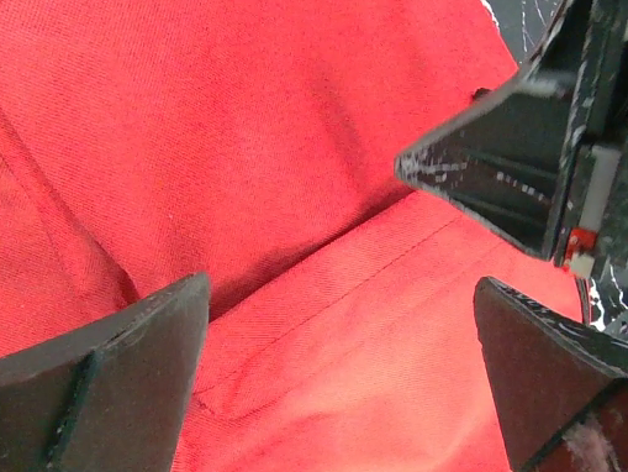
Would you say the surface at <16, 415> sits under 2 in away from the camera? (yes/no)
no

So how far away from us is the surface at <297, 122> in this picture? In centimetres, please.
23 cm

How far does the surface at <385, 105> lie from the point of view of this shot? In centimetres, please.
24 cm

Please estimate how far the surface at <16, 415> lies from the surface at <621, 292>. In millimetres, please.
469 mm

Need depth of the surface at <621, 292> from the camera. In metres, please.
0.41 m

